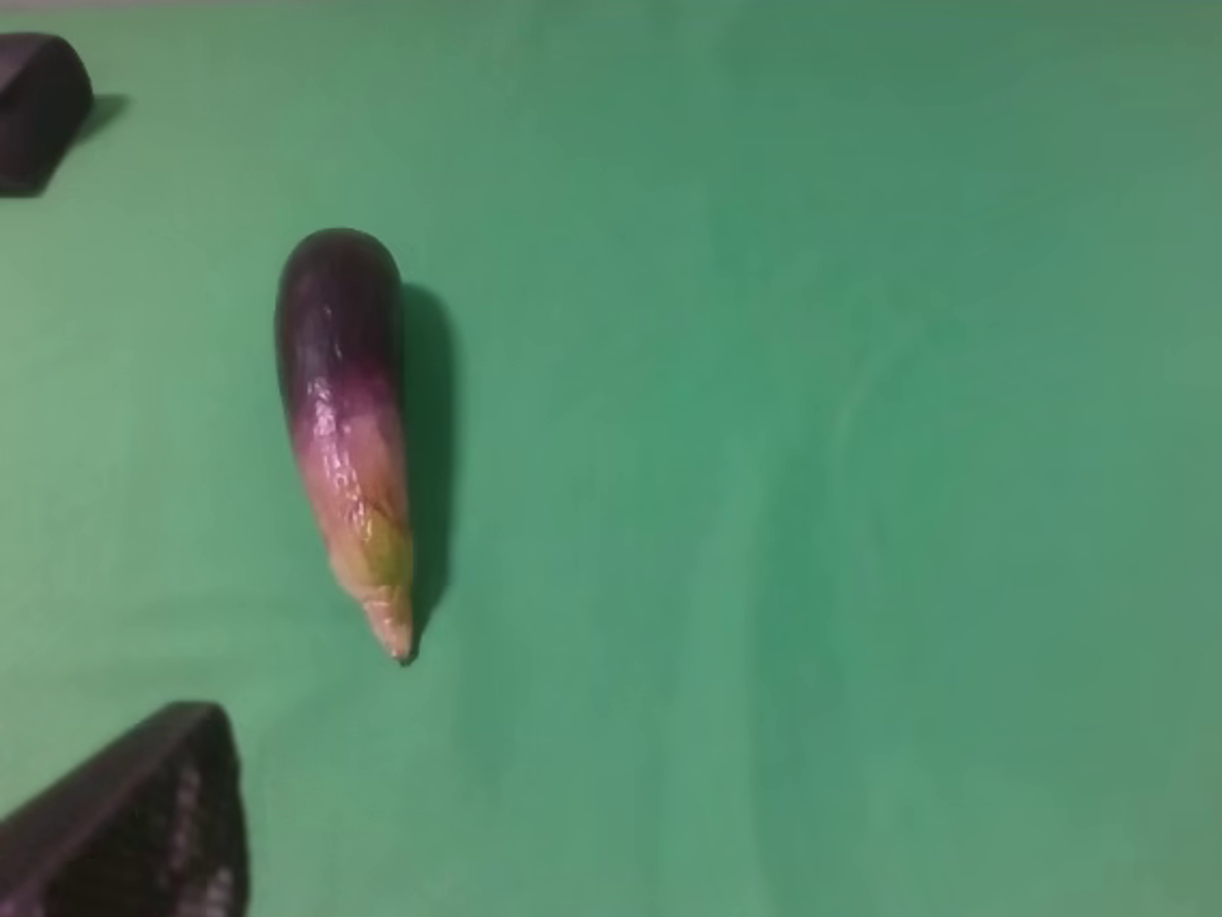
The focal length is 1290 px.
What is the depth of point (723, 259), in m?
0.535
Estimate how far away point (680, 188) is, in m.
0.566
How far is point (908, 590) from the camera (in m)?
0.423
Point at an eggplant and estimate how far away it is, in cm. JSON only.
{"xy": [336, 321], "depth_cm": 44.5}
